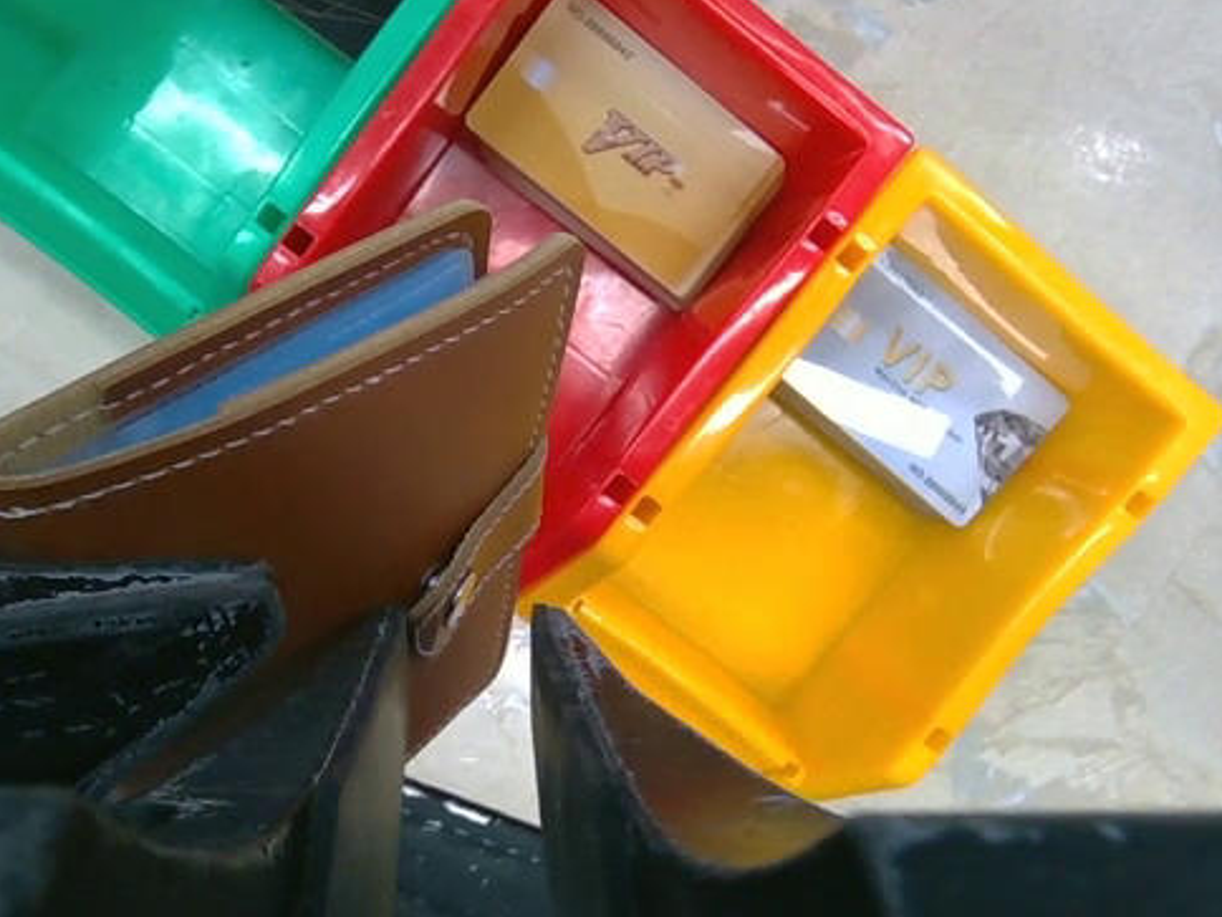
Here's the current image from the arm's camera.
<question>From the image, estimate how long the gold credit card seen at [602, 127] really is. Answer in centimeters. Return JSON.</question>
<answer>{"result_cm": 9.0}</answer>
<question>What gripper opening do I need for the gold credit card seen at [602, 127]? Answer in centimeters. Return JSON.</question>
<answer>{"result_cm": 5.5}</answer>
<question>Ranking the card holder seen at [339, 430] and the yellow bin by distance from the camera, which comes out farther? Return JSON.</question>
<answer>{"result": "yellow bin"}</answer>
<question>distance camera the gold credit card seen at [602, 127]
Answer in centimeters. Return JSON.</question>
<answer>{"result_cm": 30.7}</answer>
